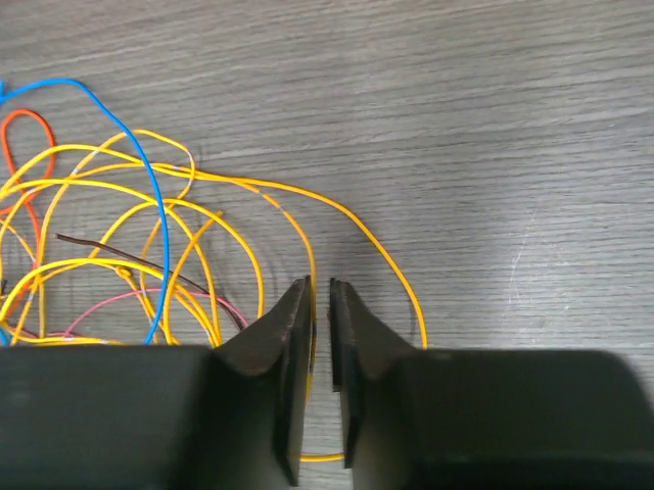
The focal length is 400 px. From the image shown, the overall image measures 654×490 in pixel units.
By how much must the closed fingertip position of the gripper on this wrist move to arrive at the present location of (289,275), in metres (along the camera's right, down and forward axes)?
(-0.014, -0.005, 0.021)

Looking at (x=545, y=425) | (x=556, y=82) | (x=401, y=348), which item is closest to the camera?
(x=545, y=425)

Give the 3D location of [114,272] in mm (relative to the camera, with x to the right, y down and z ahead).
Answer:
(-101, 13, 187)

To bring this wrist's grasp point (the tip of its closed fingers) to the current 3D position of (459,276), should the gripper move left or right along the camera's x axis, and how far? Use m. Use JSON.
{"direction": "right", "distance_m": 0.054}

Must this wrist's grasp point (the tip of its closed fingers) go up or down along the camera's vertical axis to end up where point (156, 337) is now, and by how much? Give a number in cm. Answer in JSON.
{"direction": "down", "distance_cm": 2.5}

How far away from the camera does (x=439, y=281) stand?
15.8cm

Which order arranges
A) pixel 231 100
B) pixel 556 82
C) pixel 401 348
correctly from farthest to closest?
pixel 231 100 → pixel 556 82 → pixel 401 348

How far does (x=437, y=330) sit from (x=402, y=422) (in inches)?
5.12

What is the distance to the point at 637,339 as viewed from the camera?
145mm

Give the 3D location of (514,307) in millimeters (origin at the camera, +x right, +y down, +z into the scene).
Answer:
(71, 24, 153)

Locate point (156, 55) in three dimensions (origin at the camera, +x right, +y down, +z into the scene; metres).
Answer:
(-0.076, -0.084, 0.176)

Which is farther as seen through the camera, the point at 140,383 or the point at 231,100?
the point at 231,100

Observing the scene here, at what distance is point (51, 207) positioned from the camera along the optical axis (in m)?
0.179

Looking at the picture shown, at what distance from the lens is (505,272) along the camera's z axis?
153 millimetres

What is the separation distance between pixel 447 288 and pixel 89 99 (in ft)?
0.596

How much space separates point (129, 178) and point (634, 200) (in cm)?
20.6

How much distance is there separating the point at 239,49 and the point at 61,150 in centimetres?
10.0

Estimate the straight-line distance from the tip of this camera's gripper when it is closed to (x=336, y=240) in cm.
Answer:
2.6

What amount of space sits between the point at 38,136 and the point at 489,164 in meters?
0.207

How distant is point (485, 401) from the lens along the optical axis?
0.032 m

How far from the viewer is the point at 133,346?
35mm

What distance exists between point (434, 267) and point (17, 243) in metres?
0.202

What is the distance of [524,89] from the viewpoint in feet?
0.483

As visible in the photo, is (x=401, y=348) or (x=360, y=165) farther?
(x=360, y=165)

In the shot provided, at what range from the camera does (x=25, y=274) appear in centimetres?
19.8

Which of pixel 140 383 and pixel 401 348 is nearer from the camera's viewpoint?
pixel 140 383

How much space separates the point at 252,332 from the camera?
9.4 cm
